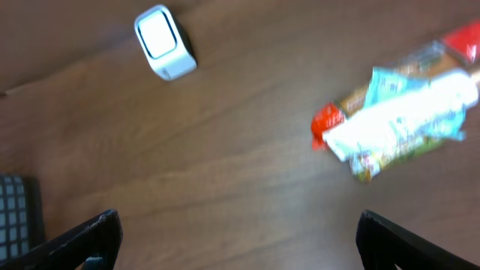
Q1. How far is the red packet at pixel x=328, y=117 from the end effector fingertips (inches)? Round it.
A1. roughly 13in

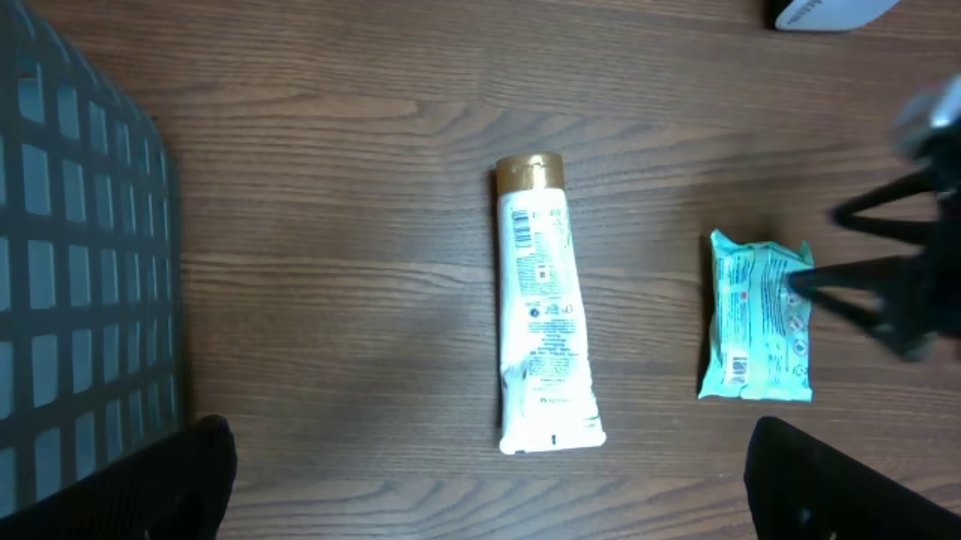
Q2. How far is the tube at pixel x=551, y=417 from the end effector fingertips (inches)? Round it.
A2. roughly 10in

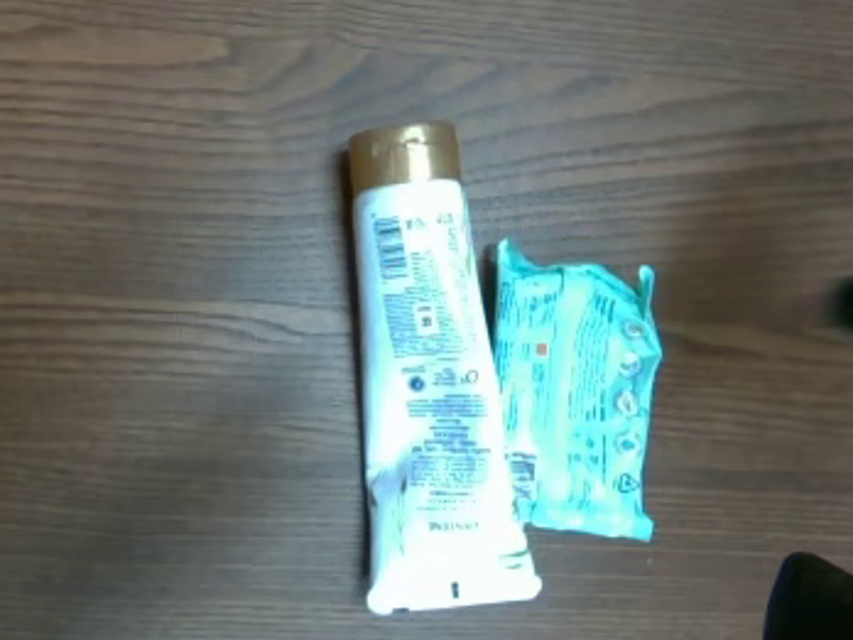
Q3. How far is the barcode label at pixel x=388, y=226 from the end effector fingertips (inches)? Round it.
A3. roughly 10in

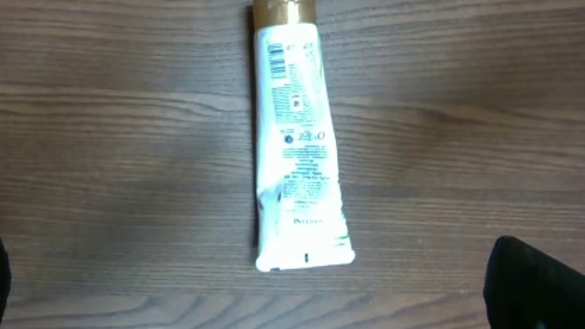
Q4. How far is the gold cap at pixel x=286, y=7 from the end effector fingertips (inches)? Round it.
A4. roughly 10in

